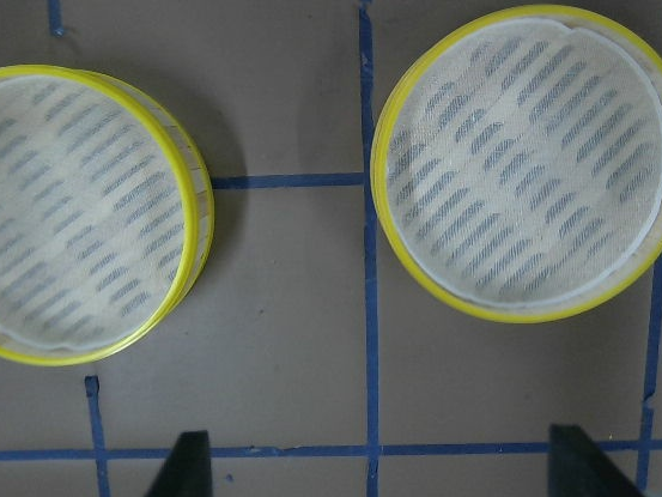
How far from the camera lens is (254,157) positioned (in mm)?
449

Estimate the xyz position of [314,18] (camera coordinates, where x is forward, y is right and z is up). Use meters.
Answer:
(0.427, -0.013, 0.177)

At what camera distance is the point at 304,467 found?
0.500m

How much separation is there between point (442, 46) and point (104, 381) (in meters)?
0.391

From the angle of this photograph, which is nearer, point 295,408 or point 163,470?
point 163,470

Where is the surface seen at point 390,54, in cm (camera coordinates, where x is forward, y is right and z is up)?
(43.3, 4.7, 15.2)

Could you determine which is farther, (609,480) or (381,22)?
(381,22)

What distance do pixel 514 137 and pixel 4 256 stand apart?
1.339 ft

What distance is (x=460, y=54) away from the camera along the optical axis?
40.6 centimetres

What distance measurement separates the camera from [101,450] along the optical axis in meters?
0.504

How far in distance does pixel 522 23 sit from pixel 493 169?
10.6 centimetres

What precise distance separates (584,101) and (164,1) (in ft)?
1.076

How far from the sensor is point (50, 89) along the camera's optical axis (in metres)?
0.411

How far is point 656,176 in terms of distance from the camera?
0.414 meters

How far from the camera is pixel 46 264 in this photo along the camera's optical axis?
442 mm

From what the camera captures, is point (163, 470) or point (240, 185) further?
point (240, 185)

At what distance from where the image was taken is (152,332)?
48.0 centimetres

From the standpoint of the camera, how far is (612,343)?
1.543 ft

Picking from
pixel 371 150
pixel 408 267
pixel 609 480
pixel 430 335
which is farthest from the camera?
pixel 430 335

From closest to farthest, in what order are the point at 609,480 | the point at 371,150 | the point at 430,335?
the point at 609,480, the point at 371,150, the point at 430,335

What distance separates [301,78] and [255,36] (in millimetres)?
47

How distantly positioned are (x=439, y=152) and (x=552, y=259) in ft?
0.400

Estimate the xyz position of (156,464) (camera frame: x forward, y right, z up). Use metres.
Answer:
(0.505, -0.157, -0.194)
